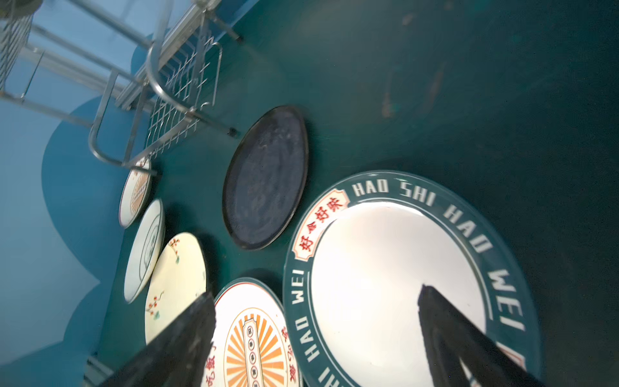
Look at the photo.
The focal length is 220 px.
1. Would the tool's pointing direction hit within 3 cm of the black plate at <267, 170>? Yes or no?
No.
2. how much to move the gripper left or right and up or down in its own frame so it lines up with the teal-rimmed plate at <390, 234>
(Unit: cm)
The sideways and vertical offset from the gripper's axis to the teal-rimmed plate at <390, 234> is 7.5 cm right and 4.6 cm down.
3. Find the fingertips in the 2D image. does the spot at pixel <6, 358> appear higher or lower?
The spot at pixel <6, 358> is lower in the 2D image.
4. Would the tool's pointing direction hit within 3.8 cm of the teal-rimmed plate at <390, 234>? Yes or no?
No.
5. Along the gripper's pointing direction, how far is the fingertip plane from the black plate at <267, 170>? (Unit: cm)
Along the gripper's pointing direction, the black plate at <267, 170> lies ahead of the fingertips by 22.6 cm.
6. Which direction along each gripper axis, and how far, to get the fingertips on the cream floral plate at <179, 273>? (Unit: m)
The fingertips will meet the cream floral plate at <179, 273> after a gripper-frame move of 0.238 m left, 0.237 m down and 0.220 m forward.
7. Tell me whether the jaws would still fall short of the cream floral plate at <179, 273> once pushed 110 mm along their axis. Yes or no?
Yes.
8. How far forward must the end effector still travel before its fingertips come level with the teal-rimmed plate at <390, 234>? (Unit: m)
Along where the gripper points, the separation between its tips and the teal-rimmed plate at <390, 234> is 0.094 m.
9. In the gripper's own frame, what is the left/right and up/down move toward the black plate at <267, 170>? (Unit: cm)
The in-plane displacement from the gripper axis to the black plate at <267, 170> amounts to 6.0 cm left and 4.6 cm down.
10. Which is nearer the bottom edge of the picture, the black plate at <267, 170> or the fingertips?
The fingertips are closer to the bottom edge than the black plate at <267, 170>.
